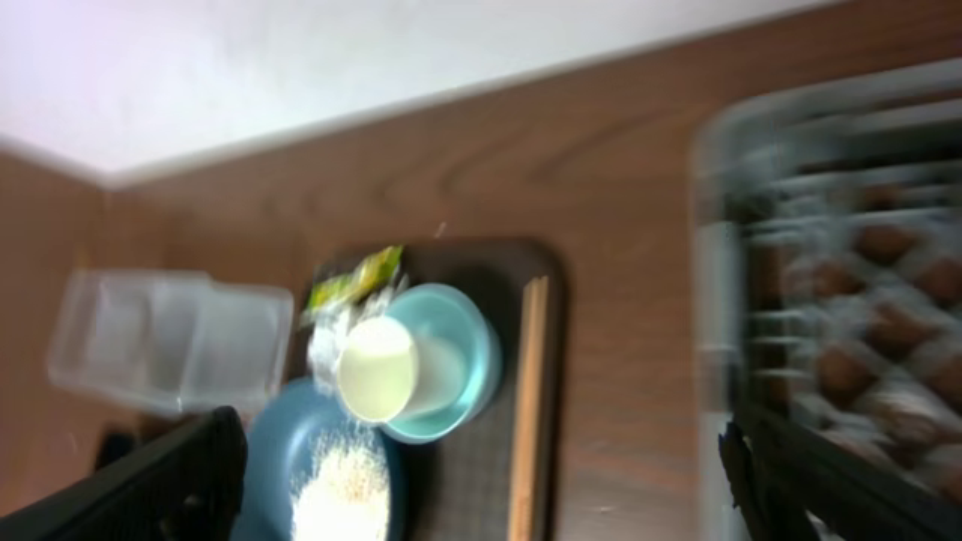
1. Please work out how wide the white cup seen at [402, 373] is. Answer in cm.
9.3
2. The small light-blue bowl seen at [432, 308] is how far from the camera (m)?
0.400
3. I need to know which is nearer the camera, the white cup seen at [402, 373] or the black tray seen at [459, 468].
white cup
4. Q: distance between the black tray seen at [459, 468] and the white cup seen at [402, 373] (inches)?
4.4
